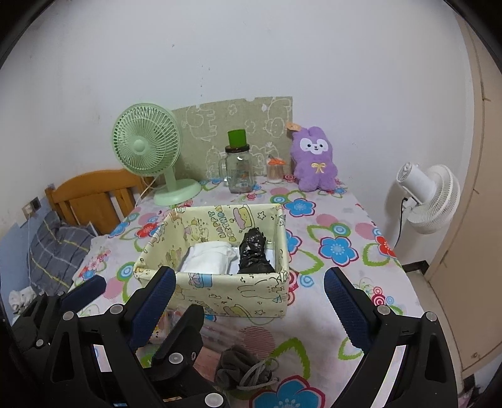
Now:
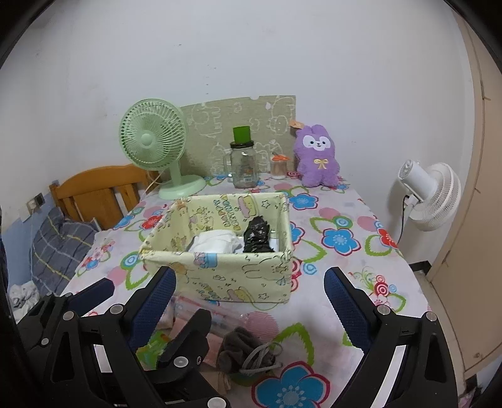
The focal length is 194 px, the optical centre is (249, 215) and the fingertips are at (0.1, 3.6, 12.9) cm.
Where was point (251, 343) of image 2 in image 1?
[248, 361]
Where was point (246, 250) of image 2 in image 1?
[242, 265]
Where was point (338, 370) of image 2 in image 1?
[333, 384]
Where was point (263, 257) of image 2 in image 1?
[258, 278]
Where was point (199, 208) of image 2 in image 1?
[194, 219]
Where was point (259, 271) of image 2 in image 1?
[255, 290]
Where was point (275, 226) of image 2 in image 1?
[271, 237]
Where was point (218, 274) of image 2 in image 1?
[214, 293]
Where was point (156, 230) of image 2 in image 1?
[150, 245]
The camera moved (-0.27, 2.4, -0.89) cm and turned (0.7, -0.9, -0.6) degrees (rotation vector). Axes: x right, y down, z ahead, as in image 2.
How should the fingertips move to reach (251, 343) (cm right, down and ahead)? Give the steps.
In image 1: (248, 361)
Lens distortion: too large to triangulate
Estimated depth ≈ 16.9 cm
Right of the camera ≈ 0.2 cm
Down from the camera ≈ 13.3 cm
Offset = (right, down, depth) - fingertips = (0.2, 13.3, 16.9) - (0.1, 3.6, 12.9) = (0.1, 9.7, 4.0) cm
Between the fingers? no
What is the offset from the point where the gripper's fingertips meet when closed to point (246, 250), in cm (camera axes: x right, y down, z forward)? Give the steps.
In image 1: (242, 265)
Lens distortion: small
Without the rotation = (242, 265) rotated by (-0.7, 0.9, 0.6) degrees = (244, 267)
Parallax in y = 267 - 250 = 17 px
Pixels from centre = 267 - 215 = 52 px
Depth = (focal length × move down - pixels from centre × move ahead) / parallax = (194 × 2.4 - 52 × (-0.89)) / 17 = (465.6 - (-46.28)) / 17 = 511.88 / 17 = 30.1 cm
Right of the camera ≈ -0.5 cm
Down from the camera ≈ 5.6 cm
Offset = (right, down, depth) - fingertips = (-0.5, 5.6, 30.1) - (0.1, 3.6, 12.9) = (-0.6, 2.0, 17.2) cm
Between the fingers? no
